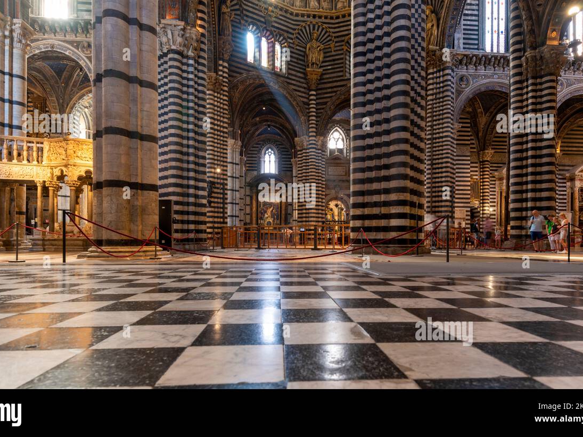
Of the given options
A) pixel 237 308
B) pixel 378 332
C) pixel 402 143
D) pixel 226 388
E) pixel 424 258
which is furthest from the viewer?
pixel 402 143

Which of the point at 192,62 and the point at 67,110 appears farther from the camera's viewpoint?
the point at 67,110

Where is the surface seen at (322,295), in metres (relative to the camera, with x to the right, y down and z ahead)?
(0.30, 0.73, 3.46)

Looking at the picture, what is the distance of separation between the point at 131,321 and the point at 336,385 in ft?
5.18

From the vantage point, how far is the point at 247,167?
131 feet

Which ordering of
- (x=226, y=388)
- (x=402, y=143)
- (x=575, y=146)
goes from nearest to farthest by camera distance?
(x=226, y=388) < (x=402, y=143) < (x=575, y=146)

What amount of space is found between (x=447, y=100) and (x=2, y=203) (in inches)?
852

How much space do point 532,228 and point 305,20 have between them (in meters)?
23.1

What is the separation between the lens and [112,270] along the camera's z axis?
587cm

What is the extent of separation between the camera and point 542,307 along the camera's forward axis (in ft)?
9.50

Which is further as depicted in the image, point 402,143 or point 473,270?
point 402,143

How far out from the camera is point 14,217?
13.3 meters

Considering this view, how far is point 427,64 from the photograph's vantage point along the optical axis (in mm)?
20569

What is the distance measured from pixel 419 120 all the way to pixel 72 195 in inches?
504

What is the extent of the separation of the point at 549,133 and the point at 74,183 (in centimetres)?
1894

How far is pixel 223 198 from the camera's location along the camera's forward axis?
22.8 m

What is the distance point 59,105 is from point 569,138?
37.7 m

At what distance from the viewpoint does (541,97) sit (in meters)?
15.9

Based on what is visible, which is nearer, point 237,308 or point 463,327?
point 463,327

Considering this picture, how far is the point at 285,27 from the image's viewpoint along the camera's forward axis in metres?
27.8

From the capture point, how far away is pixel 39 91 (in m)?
22.4

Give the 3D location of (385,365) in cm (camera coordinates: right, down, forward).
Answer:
(39, 62, 151)
